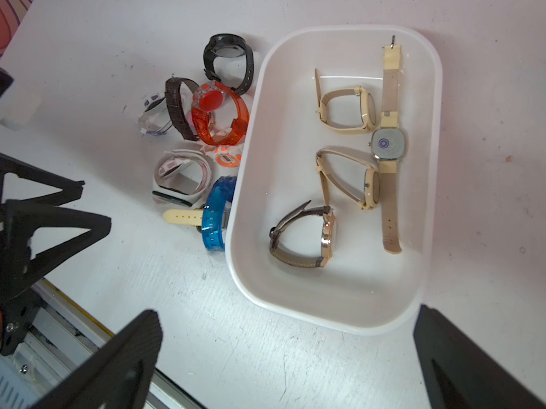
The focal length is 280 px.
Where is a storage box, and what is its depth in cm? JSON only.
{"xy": [358, 293], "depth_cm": 26.0}
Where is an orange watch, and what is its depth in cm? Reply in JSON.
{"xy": [209, 100], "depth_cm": 32.7}
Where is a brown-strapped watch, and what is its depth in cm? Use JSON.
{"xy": [178, 106], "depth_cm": 30.7}
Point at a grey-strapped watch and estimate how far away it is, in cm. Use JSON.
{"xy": [327, 233], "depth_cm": 25.8}
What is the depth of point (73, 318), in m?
0.33
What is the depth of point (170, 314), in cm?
30.7
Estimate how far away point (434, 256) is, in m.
0.26
